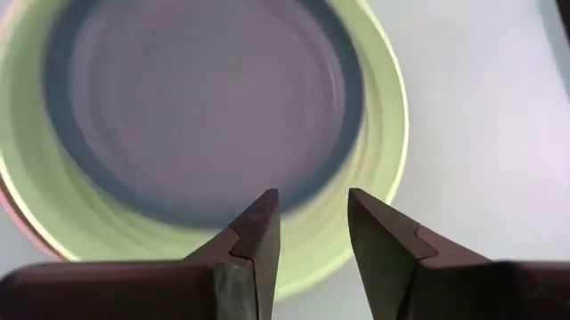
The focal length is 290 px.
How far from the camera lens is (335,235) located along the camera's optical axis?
0.608 ft

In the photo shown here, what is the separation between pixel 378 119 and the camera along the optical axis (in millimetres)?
215

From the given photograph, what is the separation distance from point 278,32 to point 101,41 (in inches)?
4.76

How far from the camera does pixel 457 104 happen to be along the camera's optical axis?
0.911 ft

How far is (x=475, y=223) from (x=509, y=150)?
0.292 ft

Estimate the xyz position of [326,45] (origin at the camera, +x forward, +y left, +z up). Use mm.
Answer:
(224, -32, 90)

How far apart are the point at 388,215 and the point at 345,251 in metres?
0.103

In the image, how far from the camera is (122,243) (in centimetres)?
16.5

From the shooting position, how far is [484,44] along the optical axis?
303 mm

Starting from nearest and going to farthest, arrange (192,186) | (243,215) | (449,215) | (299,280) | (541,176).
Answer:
1. (243,215)
2. (299,280)
3. (192,186)
4. (449,215)
5. (541,176)

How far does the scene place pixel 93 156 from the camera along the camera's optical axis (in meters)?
0.177

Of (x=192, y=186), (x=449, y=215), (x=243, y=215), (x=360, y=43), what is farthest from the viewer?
(x=449, y=215)

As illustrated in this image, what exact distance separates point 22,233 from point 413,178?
0.282m

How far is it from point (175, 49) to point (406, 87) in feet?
0.655

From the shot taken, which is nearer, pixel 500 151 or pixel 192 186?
pixel 192 186

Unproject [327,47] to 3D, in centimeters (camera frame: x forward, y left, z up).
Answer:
(22.4, -3.2, 8.9)

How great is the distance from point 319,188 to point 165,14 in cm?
16.2

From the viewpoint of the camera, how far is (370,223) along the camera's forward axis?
83 millimetres

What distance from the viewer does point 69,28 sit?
172mm

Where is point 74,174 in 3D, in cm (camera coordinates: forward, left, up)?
(17.0, 12.6, -0.8)

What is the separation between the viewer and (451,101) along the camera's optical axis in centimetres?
27.6

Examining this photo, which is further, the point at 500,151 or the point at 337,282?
the point at 500,151

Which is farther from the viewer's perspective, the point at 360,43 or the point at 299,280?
the point at 360,43
